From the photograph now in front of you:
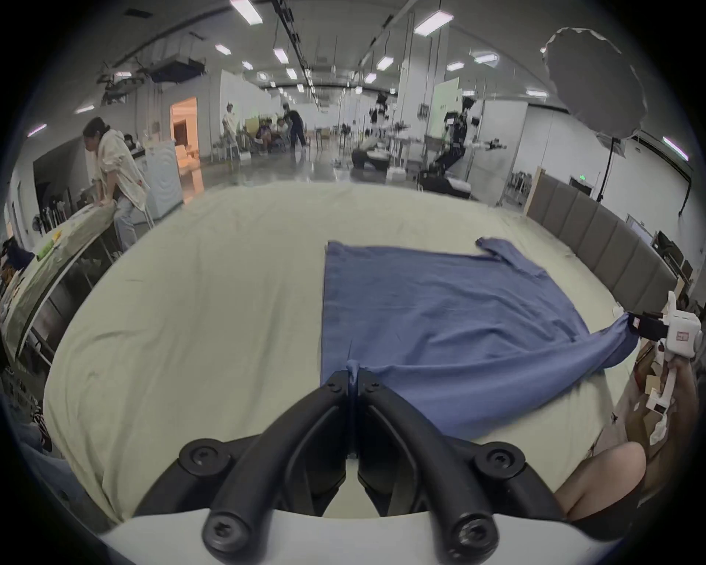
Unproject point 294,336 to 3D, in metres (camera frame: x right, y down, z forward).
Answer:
(-0.078, 0.071, 0.267)

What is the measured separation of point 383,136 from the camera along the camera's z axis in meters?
3.309

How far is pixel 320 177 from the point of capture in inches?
116.85

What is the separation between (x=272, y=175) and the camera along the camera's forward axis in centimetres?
294.7

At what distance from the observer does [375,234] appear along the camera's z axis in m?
0.516

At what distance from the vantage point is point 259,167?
3.530 metres

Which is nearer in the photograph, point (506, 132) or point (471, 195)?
point (506, 132)

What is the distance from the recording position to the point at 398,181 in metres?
3.114

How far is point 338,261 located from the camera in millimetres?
411

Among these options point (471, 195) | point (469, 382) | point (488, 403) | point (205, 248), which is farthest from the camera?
point (471, 195)

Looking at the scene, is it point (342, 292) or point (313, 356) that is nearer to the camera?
point (313, 356)

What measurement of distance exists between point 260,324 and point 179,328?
0.138 metres

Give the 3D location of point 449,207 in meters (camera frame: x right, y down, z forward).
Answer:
(0.434, -0.343, 0.836)

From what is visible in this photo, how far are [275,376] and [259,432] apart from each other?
2.72 inches

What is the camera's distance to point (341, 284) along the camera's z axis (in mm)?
359

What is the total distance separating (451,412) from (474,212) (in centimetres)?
94.6

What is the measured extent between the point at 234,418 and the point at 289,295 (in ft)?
0.662

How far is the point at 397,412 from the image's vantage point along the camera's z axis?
72 mm

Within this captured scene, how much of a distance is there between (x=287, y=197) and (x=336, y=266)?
0.473 m

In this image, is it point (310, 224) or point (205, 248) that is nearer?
point (205, 248)

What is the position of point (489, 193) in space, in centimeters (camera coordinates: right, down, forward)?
(206.3, -136.1, 254.3)

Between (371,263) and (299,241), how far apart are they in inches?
6.89

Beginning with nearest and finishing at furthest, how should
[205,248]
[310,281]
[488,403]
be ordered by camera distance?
[488,403] < [310,281] < [205,248]
